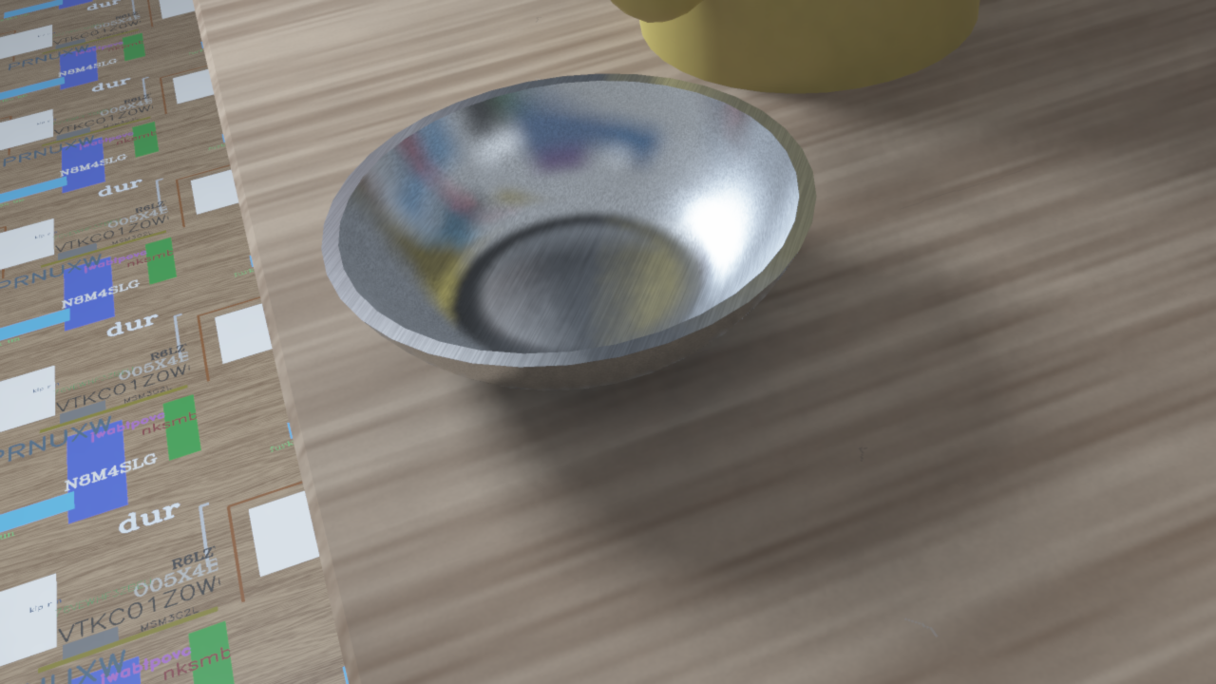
Query: Which is the far one, the bowl @ (570,228) or the spot at pixel (1088,598)?
Result: It would be the bowl @ (570,228).
Query: camera to the spot at pixel (49,172) distance pls
No need to be exact.
Result: Estimated at 171 cm.
Query: How much is the distance from the bowl @ (570,228) to the spot at pixel (1088,598)? No need to be exact.
Result: The distance is about 12 cm.
Query: What is the depth value of the spot at pixel (518,228)? No need to be exact.
Result: 24 cm from the camera.
Query: When you look at this picture and think about how far things are from the camera, which would you say is nearer, the spot at pixel (104,53) or the spot at pixel (852,47)?
Result: The spot at pixel (852,47), it seems.
Query: Camera distance of the spot at pixel (814,671)? No need to be exact.
Result: Close to 16 cm.
